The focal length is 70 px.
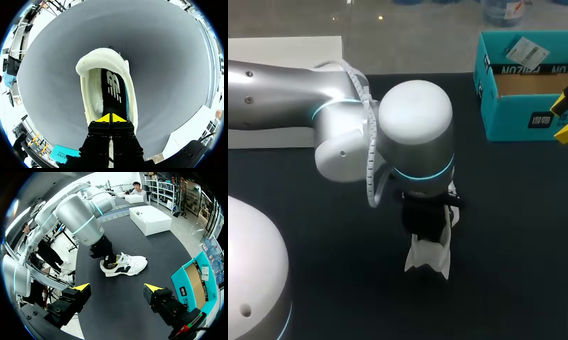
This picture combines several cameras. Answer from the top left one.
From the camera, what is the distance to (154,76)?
0.170 meters

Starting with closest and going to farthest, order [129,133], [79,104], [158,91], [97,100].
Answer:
[129,133]
[97,100]
[158,91]
[79,104]

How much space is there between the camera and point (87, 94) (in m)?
0.106

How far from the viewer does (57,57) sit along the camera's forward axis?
170 mm

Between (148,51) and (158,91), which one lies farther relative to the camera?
(158,91)

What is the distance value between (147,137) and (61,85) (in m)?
0.374

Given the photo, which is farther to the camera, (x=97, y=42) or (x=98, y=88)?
(x=97, y=42)

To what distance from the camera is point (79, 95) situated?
19.2cm

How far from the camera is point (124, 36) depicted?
5.99 inches

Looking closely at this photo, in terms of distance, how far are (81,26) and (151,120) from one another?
1.187ft

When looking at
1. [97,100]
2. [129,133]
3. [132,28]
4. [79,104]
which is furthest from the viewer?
[79,104]

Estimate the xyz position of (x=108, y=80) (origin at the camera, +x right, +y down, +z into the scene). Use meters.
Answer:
(-0.006, -0.010, 0.124)

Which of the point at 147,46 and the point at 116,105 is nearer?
the point at 116,105

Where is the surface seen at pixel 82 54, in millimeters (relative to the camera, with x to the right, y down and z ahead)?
(-74, -80, 167)

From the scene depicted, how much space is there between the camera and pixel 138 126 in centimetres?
20.9

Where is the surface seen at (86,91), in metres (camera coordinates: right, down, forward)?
(-0.036, 0.008, 0.104)

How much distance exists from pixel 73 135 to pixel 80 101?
0.206 meters

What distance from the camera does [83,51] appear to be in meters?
0.165

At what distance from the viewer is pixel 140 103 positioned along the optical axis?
0.619 ft

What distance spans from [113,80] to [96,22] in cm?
17.1

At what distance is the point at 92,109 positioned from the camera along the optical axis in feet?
0.371

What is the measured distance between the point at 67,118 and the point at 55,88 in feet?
0.386

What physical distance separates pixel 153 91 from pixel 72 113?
0.259 meters
